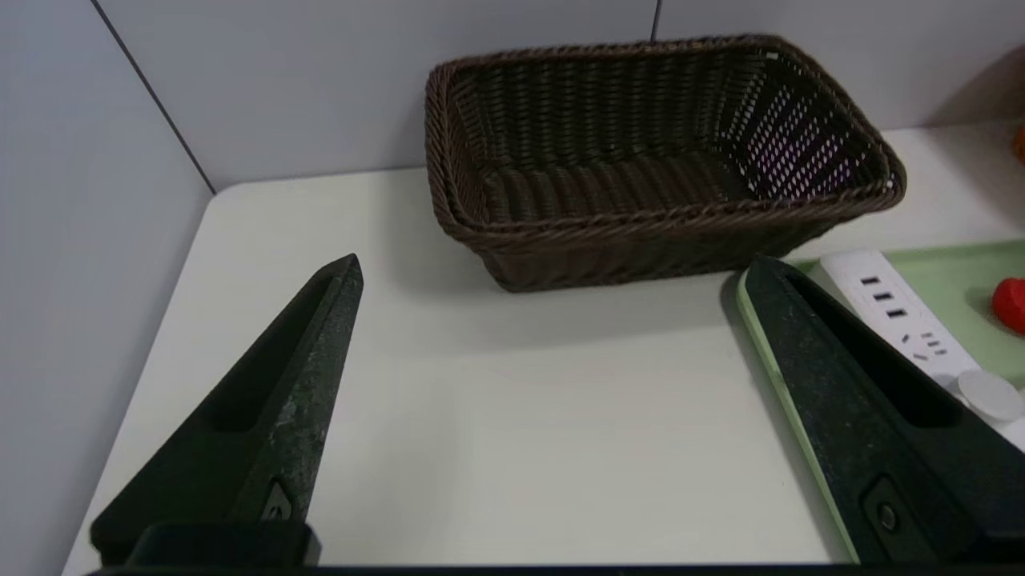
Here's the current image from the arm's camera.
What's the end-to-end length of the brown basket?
about 0.297 metres

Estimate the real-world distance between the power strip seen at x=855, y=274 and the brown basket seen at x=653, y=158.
about 0.193 metres

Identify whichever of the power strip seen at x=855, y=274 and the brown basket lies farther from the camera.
the brown basket

